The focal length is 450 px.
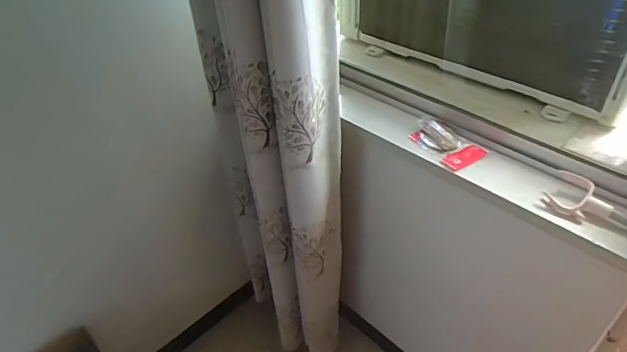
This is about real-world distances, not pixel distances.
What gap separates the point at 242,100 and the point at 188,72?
9.49 inches

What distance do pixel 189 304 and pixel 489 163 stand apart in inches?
41.09

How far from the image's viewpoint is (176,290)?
1387mm

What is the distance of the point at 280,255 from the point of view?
1131mm

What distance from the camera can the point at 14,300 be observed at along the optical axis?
920mm

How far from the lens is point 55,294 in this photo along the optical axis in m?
1.029

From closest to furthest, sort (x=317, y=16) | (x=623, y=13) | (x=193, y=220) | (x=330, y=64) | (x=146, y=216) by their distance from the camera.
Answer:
(x=317, y=16) < (x=330, y=64) < (x=623, y=13) < (x=146, y=216) < (x=193, y=220)

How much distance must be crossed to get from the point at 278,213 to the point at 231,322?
2.235 ft

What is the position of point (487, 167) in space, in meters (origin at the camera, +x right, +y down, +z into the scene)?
(0.324, -0.015, 0.835)

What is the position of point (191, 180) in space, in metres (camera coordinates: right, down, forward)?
(-0.333, 0.012, 1.222)

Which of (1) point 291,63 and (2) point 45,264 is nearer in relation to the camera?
(1) point 291,63

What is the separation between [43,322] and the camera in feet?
3.411

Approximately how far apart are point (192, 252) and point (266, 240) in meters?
0.375

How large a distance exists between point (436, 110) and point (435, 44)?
0.774ft

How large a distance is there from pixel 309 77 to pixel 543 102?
0.599 metres

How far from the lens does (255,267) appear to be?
1.407 meters

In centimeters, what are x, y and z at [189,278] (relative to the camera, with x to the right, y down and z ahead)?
(-38.9, 32.3, 140.5)

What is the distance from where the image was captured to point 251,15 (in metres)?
0.790

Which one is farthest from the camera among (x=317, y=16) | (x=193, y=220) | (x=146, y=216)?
(x=193, y=220)

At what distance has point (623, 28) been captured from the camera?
0.931 meters

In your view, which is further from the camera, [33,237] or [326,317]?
[326,317]

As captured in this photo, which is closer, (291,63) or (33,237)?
(291,63)

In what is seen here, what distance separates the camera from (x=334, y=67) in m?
0.832
